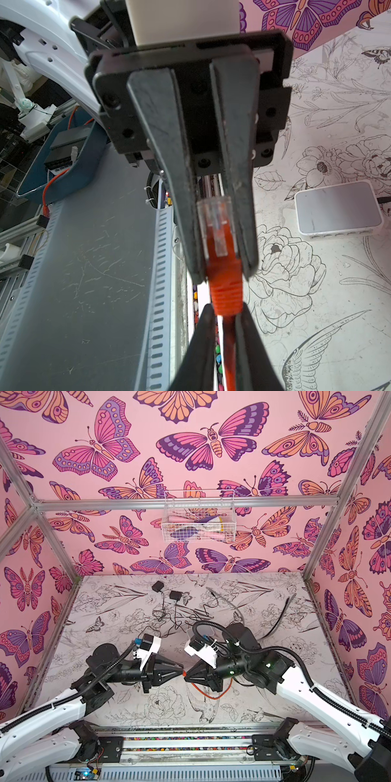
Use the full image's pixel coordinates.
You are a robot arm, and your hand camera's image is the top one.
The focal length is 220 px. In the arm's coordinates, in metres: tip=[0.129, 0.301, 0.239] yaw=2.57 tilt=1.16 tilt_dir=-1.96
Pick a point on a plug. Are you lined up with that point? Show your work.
Plug: pixel (217, 230)
Spot straight below the gripper: (295, 351)
Gap right in the image ≈ 0.014 m (as if seen from straight overhead; perspective puts the point's pixel left of the landing spot)
Gap up in the image ≈ 0.017 m
Image right, in the arm's axes = (cos(yaw), sin(yaw)) = (cos(2.57), sin(2.57)) = (-0.841, 0.541)
Image up, in the arm's axes = (-sin(yaw), cos(yaw)) = (-0.541, -0.841)
Move = gap right × image right + gap up × image up = 0.014 × (-0.841, 0.541) + 0.017 × (-0.541, -0.841) = (-0.021, -0.007) m
New position = tip + move = (0.129, 0.301) + (-0.021, -0.007) = (0.108, 0.294) m
Distance to move = √((-0.021)² + (-0.007)²) = 0.022 m
Lined up (within 0.02 m)? 0.022 ≥ 0.02, so no
